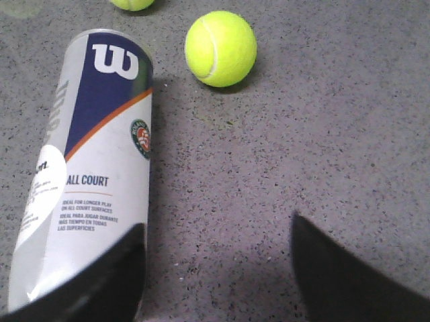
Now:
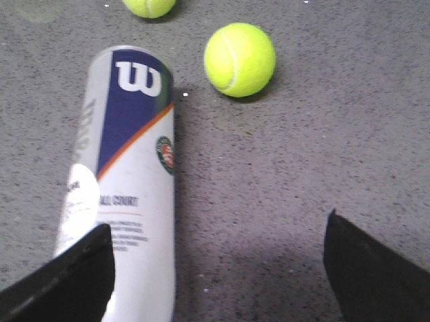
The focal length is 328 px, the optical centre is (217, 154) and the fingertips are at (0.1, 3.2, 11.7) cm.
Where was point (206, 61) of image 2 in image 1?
[187, 49]
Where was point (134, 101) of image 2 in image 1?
[109, 83]
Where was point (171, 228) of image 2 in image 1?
[144, 211]
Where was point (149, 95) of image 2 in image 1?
[125, 78]
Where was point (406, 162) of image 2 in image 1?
[386, 150]
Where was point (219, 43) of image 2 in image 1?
[200, 30]
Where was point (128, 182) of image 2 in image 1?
[99, 162]
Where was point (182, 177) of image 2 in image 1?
[160, 166]
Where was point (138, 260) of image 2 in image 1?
[105, 240]
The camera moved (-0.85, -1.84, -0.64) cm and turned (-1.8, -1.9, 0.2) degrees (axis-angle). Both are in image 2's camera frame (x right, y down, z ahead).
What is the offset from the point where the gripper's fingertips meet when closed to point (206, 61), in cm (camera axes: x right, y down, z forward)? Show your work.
In image 1: (187, 49)
Lens distortion: small
Without the rotation = (187, 49) rotated by (1.8, 1.9, -0.2) degrees = (197, 38)
Disparity in y = 38 - 61 = -23 px
Pixels from centre = 38 - 154 = -116 px
Depth = (focal length * move down - pixels from centre * move ahead) / disparity = (328 * (-1.84) - (-116) * (-0.64)) / (-23) = (-603.52 - 74.24) / (-23) = -677.76 / (-23) = 29.5 cm
Right of the camera = (x - centre x) * depth / focal length = (206 - 217) * 29.5 / 328 = -1.0 cm
Down from the camera = (y - centre y) * depth / focal length = (61 - 154) * 29.5 / 328 = -8.4 cm
Offset = (right, down, depth) - fingertips = (-1.0, -8.4, 29.5) - (0.1, 3.2, 11.7) = (-1.1, -11.6, 17.8) cm
If I closed now, would that point be between the fingertips? no
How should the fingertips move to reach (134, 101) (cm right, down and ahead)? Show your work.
In image 1: (109, 83)
Lens distortion: small
Without the rotation = (109, 83) rotated by (1.8, 1.9, -0.2) degrees = (120, 73)
Disparity in y = 73 - 101 = -28 px
Pixels from centre = 73 - 154 = -81 px
Depth = (focal length * move down - pixels from centre * move ahead) / disparity = (328 * (-1.84) - (-81) * (-0.64)) / (-28) = (-603.52 - 51.84) / (-28) = -655.36 / (-28) = 23.4 cm
Right of the camera = (x - centre x) * depth / focal length = (134 - 217) * 23.4 / 328 = -5.9 cm
Down from the camera = (y - centre y) * depth / focal length = (101 - 154) * 23.4 / 328 = -3.8 cm
Offset = (right, down, depth) - fingertips = (-5.9, -3.8, 23.4) - (0.1, 3.2, 11.7) = (-6.0, -7.0, 11.7) cm
If I closed now, would that point be between the fingertips? no
